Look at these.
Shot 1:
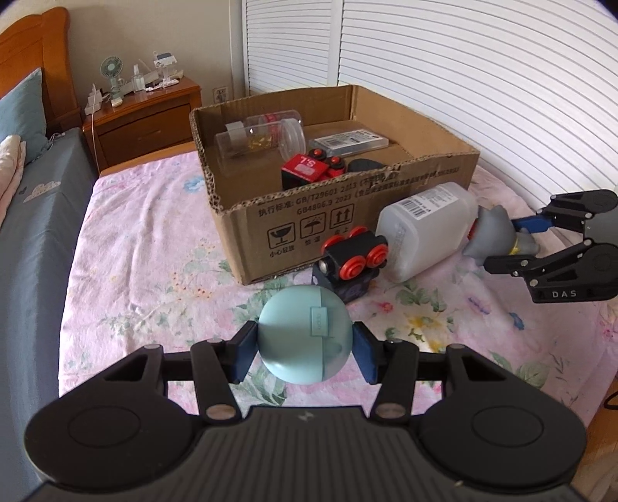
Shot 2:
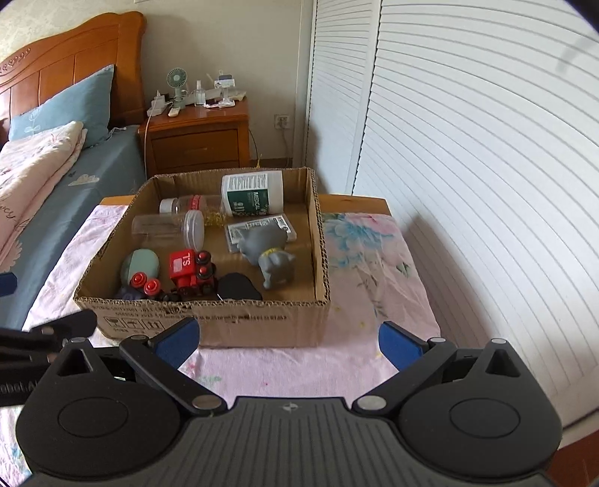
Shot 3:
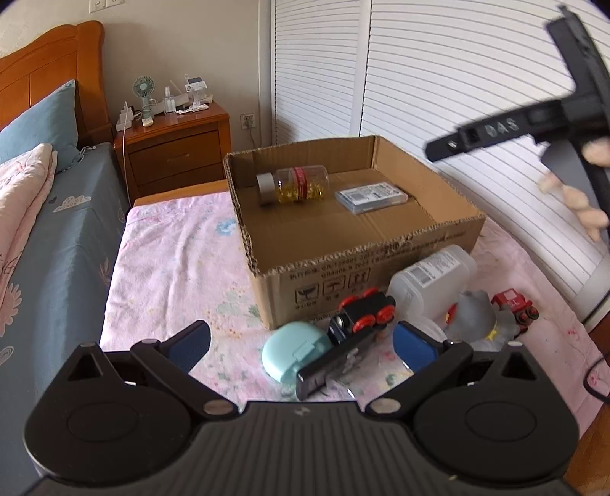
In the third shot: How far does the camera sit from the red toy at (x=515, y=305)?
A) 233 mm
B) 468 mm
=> A
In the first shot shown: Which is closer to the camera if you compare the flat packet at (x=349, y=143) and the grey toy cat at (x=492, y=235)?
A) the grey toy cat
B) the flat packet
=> A
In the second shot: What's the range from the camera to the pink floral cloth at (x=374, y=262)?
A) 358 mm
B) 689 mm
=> A
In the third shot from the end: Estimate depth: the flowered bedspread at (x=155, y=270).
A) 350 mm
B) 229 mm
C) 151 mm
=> B
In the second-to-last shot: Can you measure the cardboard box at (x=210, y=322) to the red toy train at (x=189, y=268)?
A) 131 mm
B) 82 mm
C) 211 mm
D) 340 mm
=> B
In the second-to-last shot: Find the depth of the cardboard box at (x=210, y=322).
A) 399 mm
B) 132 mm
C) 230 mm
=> C
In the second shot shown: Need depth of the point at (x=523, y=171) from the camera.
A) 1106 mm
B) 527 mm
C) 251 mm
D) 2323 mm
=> C
